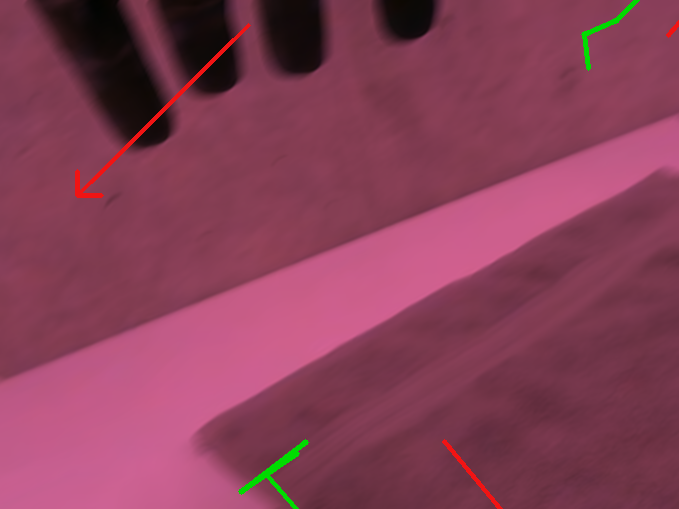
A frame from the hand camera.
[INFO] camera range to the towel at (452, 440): 0.31 m.
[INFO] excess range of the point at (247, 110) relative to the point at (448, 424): 0.28 m.
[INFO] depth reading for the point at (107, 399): 0.48 m.
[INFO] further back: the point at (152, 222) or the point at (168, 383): The point at (152, 222).
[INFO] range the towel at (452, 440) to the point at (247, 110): 0.37 m.
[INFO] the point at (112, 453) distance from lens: 0.41 m.
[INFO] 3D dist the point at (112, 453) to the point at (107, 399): 0.08 m.
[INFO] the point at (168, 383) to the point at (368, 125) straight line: 0.28 m.
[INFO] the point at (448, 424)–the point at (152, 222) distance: 0.35 m.
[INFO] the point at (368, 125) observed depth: 0.64 m.
